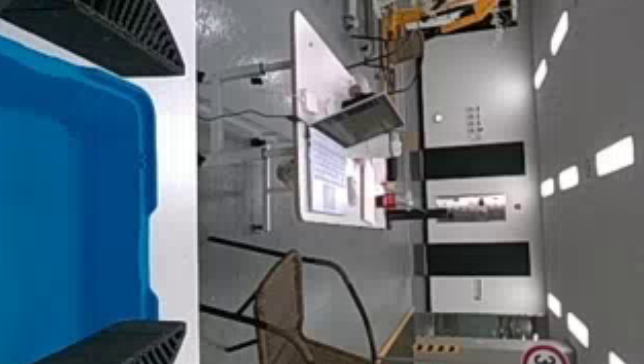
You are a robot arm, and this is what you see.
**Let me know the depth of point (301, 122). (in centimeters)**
121cm

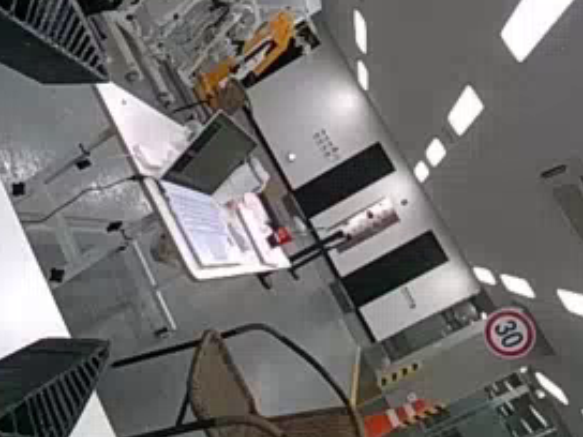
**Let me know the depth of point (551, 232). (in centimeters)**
474cm

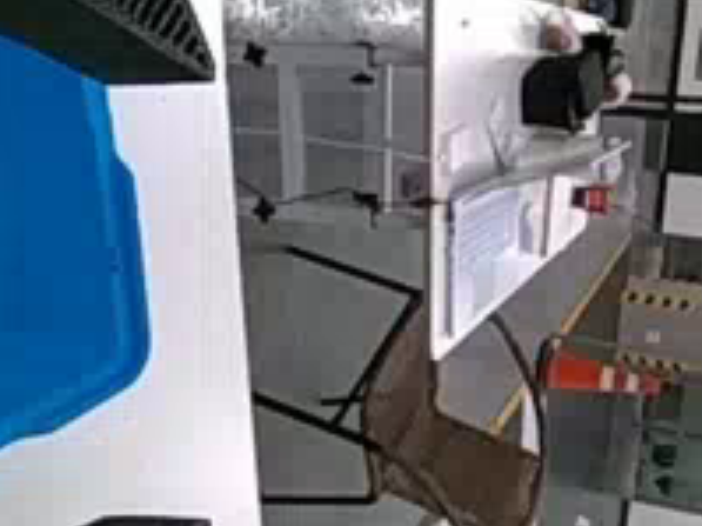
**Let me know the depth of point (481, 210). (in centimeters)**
131cm

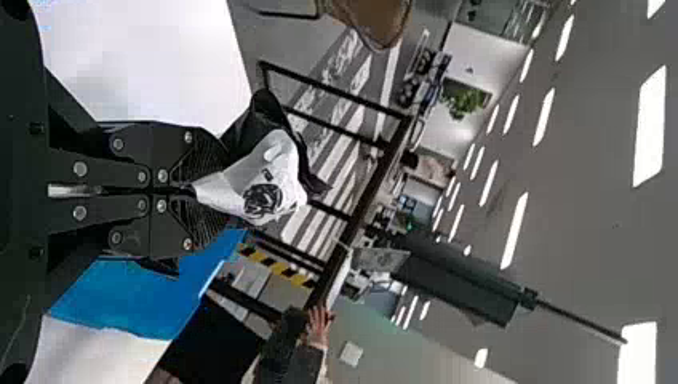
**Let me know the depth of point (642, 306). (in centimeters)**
224cm

